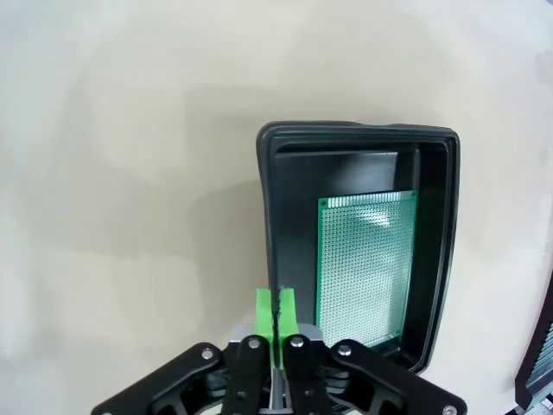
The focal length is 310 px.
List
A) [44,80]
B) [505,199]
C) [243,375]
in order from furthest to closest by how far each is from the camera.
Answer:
[505,199], [44,80], [243,375]

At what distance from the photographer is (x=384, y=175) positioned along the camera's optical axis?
0.175 metres

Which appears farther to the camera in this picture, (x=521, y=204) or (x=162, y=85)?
(x=521, y=204)

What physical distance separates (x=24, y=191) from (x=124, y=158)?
79 mm

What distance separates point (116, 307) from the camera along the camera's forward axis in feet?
0.603

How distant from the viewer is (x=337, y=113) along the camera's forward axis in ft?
0.601

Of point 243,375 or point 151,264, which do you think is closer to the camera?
point 243,375

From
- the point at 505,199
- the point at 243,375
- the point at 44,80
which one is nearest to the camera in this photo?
the point at 243,375

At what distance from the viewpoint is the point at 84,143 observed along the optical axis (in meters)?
0.160

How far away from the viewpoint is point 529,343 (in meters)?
0.290

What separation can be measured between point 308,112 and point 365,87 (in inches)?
1.67

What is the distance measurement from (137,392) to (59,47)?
196mm

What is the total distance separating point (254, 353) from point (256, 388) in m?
0.018

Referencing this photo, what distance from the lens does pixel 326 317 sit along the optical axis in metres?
0.185

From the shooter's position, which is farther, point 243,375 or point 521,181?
point 521,181

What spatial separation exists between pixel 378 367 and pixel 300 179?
0.096 m

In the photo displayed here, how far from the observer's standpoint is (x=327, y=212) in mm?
166

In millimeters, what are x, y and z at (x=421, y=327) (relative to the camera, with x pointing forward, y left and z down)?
(198, -104, 83)

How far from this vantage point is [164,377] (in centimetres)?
8.8

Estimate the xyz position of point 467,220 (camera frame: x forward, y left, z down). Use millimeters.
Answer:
(219, -155, 7)

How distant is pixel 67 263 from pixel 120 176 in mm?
71

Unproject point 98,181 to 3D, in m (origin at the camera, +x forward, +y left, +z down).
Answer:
(0.166, 0.107, -0.018)

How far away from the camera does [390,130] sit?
0.460 feet
